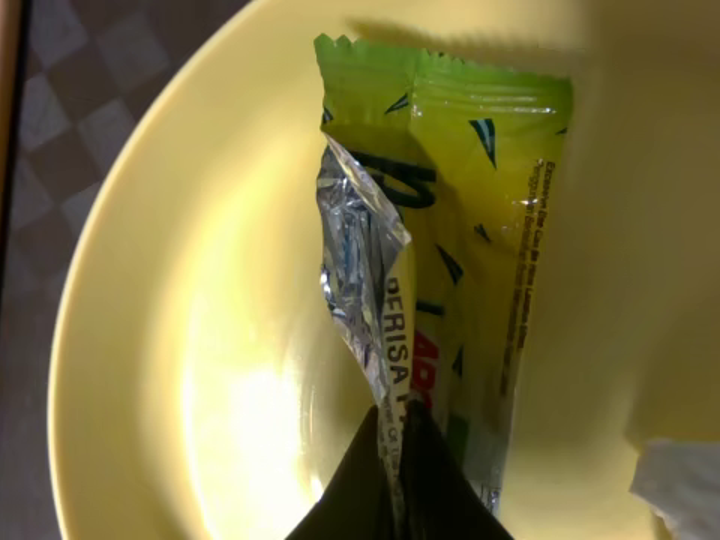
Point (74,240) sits 11.0 cm from the camera.
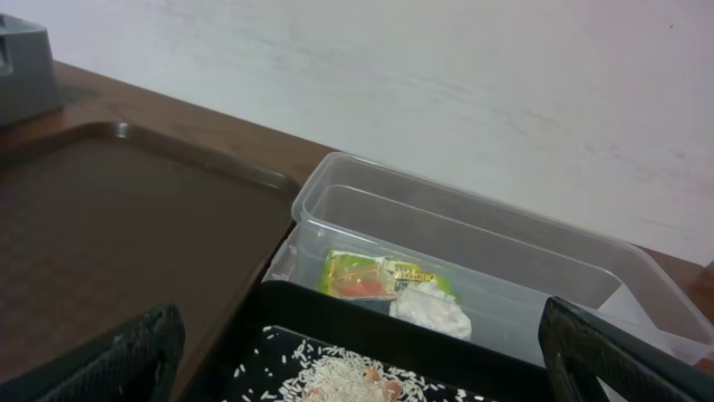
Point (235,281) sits 31.4 cm from the camera.
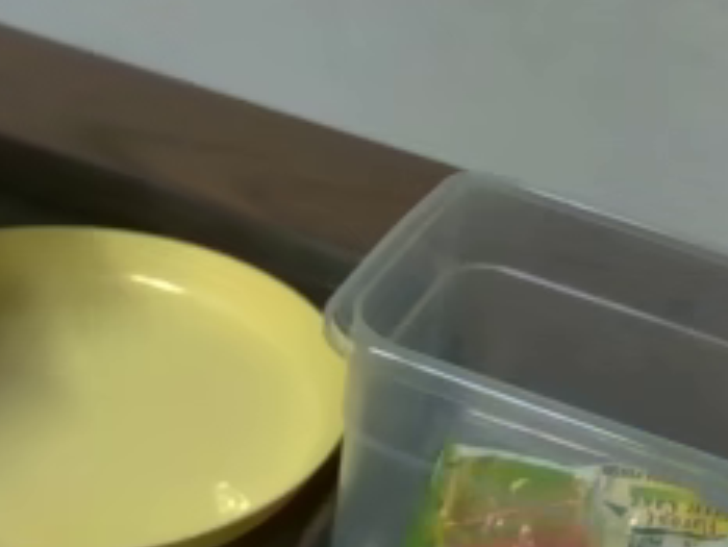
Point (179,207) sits 50.9 cm from the camera.
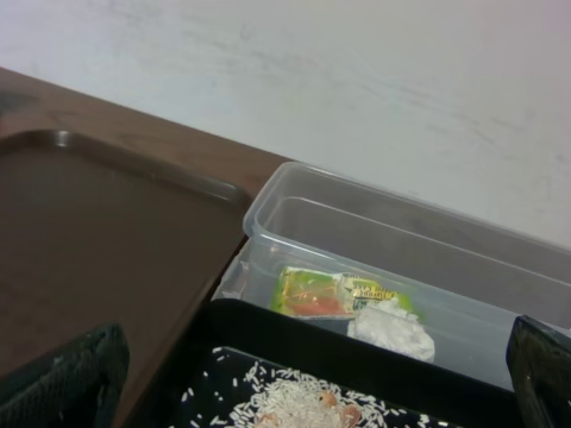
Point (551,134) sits 52.0 cm from the camera.
